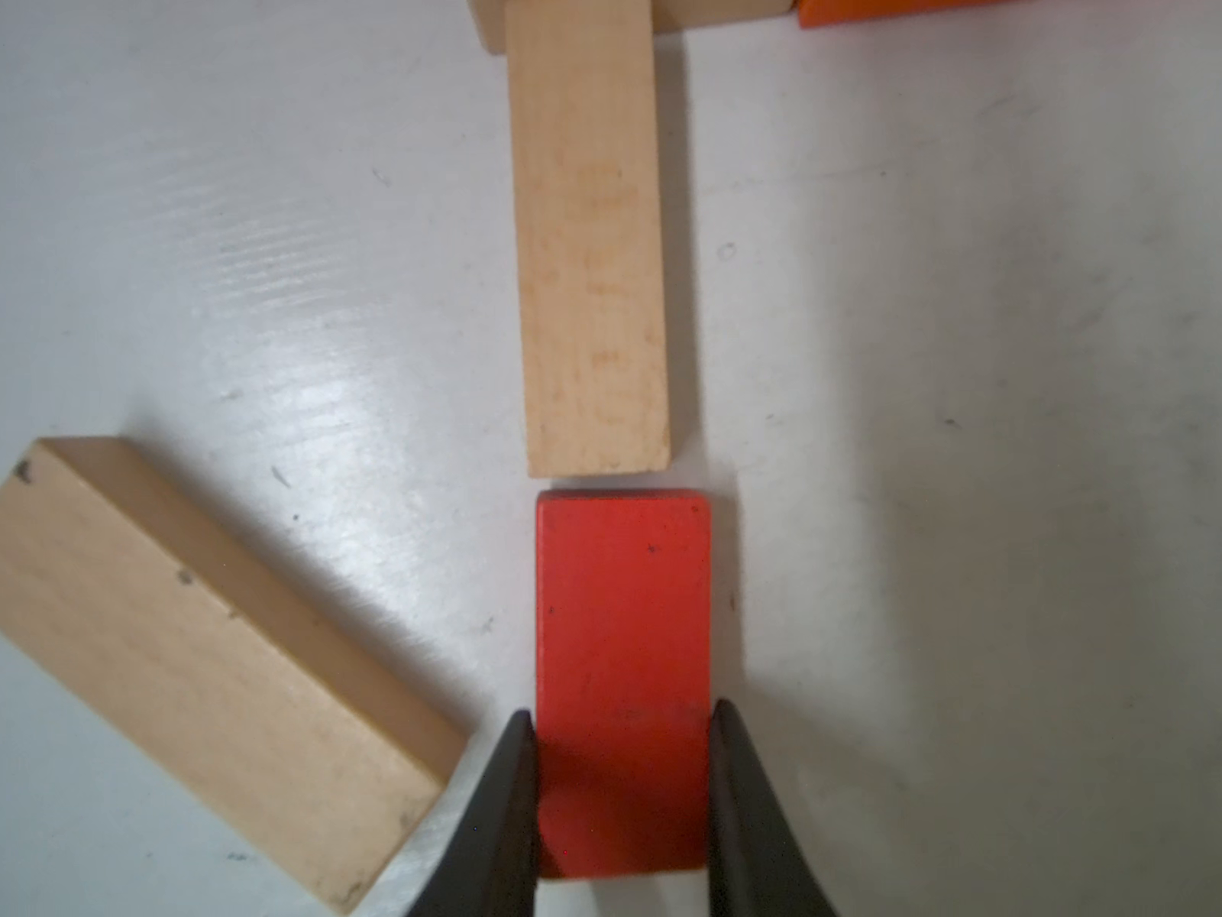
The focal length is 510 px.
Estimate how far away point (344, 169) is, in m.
0.096
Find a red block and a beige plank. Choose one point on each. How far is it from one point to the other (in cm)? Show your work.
Red block: at (620, 545), depth ≈ 8.5 cm
Beige plank: at (101, 571), depth ≈ 8.5 cm
Difference across the image ≈ 8.6 cm
Depth difference = 8.5 − 8.5 = 0.0 cm
Total distance = √(difference across the image² + depth difference²) = √(8.6² + 0.0²) = 8.6 cm
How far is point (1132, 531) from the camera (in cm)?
10.3
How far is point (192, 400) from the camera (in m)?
0.096
